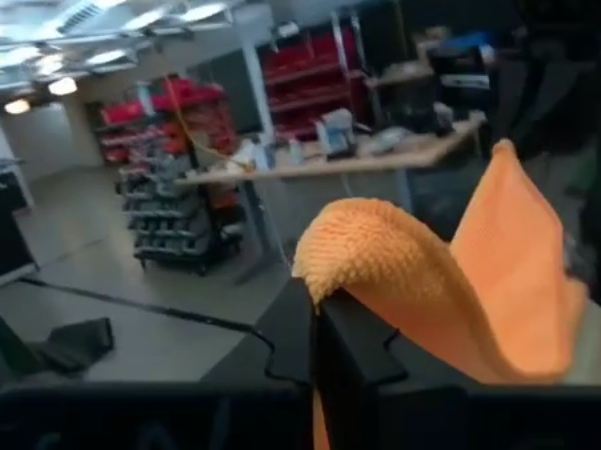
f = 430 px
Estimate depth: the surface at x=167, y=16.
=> I'd say 420.9 cm.
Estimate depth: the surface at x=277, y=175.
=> I'd say 244.2 cm.
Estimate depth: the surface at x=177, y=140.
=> I'd say 315.5 cm.
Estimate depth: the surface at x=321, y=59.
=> I'd say 425.4 cm.
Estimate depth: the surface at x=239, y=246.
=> I'd say 369.7 cm.
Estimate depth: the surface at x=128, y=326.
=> I'd say 281.0 cm.
